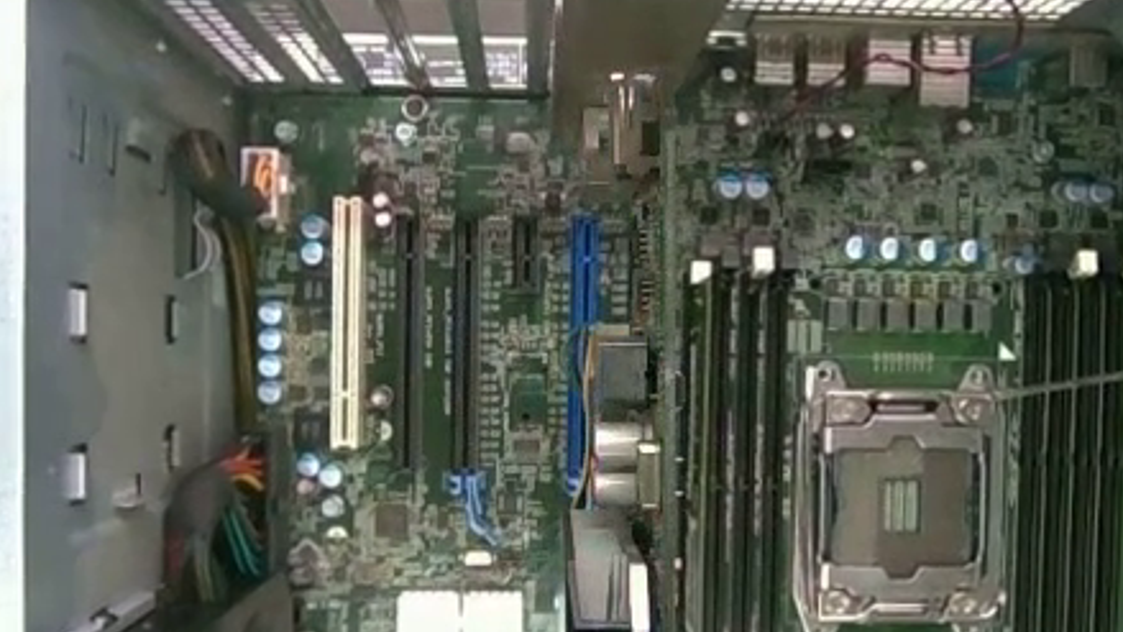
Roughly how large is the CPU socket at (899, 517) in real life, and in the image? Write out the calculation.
True span ≈ 8.3 cm
Edges: (899, 390), (899, 620)
Apparent span = 620 − 390 = 230 px
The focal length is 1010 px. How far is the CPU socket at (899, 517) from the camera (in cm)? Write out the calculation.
Distance from the camera = focal length × true span / apparent span = 1010 × 8.3 / 230 = 36.4 cm
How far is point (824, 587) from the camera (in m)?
0.36
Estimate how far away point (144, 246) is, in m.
0.28
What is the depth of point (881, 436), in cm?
35.9
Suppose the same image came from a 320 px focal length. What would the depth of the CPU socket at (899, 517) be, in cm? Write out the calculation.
Distance from the camera = focal length × true span / apparent span = 320 × 8.3 / 230 = 11.5 cm
